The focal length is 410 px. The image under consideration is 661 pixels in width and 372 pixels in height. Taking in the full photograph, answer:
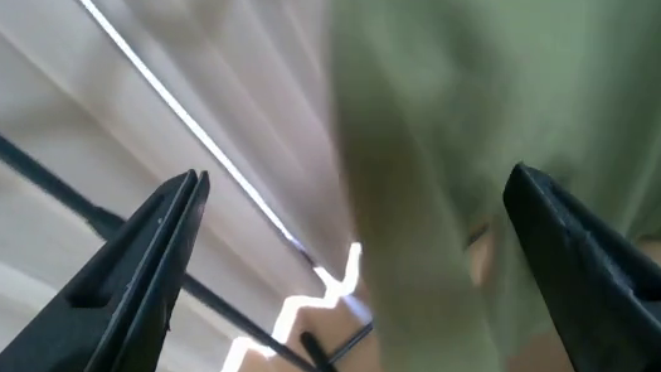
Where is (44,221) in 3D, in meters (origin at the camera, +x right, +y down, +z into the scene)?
(-0.467, 0.058, 0.652)

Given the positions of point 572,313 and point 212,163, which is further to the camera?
point 212,163

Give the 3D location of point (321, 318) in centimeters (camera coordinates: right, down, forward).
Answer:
(-2.7, 38.8, 118.2)

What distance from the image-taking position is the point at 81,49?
1.847 ft

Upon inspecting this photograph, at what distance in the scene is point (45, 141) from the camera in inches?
23.52

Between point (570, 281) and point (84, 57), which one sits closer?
point (570, 281)

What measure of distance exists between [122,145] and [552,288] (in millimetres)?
663

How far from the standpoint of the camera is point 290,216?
0.957 m

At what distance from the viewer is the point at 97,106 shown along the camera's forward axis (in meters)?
0.610

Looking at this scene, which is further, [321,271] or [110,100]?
[321,271]

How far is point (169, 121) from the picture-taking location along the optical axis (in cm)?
68.2

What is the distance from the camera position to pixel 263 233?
94.2cm

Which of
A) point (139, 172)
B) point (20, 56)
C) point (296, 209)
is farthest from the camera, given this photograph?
point (296, 209)

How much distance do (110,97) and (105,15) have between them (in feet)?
0.383

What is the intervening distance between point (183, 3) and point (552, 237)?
60.6 cm

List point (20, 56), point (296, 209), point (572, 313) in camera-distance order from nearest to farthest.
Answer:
point (572, 313), point (20, 56), point (296, 209)

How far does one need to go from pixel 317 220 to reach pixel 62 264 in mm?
553

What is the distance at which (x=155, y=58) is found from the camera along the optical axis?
24.34 inches

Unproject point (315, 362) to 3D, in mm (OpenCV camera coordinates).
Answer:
(-42, 486, 1104)

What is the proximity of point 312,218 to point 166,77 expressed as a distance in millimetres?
502

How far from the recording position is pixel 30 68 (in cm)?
53.7

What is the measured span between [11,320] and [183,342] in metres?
0.414

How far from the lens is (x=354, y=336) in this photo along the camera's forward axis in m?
1.121
